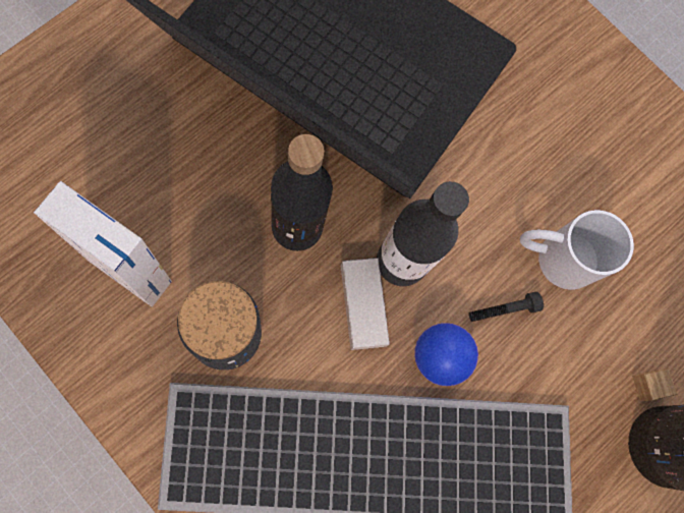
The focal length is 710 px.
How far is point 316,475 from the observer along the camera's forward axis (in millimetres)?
738

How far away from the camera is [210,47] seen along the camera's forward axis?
0.62 metres

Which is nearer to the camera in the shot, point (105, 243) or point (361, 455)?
point (105, 243)

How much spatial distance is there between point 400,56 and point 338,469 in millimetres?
489

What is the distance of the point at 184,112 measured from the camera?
0.84 metres

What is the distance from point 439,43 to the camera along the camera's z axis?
2.870 ft

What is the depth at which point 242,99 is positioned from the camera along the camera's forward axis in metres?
0.85

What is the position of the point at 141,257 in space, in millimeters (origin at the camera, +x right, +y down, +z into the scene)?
(-183, 0, 636)

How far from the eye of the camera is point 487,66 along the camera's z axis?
34.38 inches

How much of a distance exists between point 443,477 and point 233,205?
0.38 meters

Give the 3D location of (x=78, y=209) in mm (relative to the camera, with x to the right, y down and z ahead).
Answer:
(-230, -41, 604)

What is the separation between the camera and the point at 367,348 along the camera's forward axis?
79.1 cm

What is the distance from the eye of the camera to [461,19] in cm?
88.5

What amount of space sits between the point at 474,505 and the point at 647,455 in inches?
7.35

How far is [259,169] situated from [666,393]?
1.683 ft

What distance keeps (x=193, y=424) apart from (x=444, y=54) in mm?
527

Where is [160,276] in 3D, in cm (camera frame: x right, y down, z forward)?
(-19.1, 2.1, 73.1)

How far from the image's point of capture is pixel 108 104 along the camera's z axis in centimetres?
82.9

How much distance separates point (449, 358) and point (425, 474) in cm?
12.8
